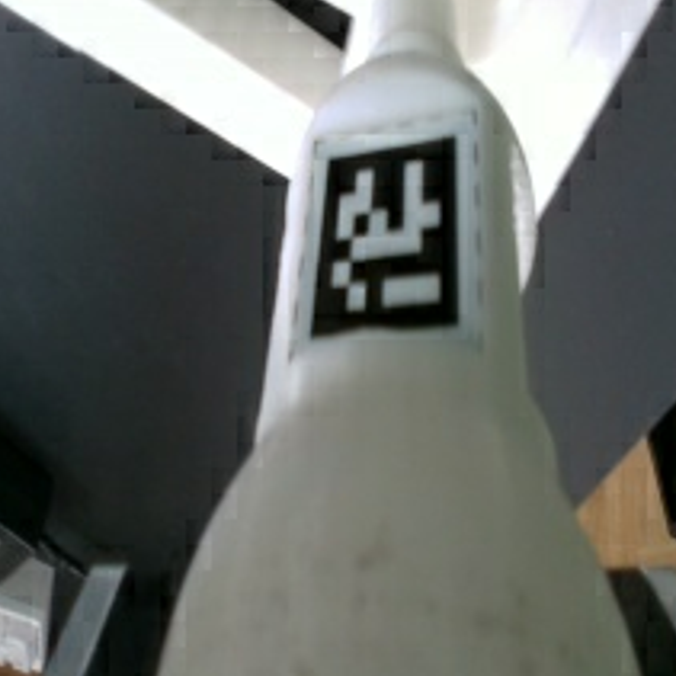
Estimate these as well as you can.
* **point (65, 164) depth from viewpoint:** 23.9 centimeters.
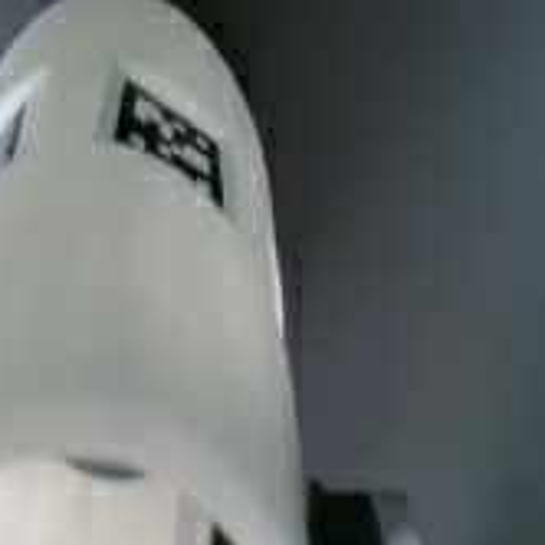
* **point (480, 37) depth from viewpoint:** 16.7 centimeters.
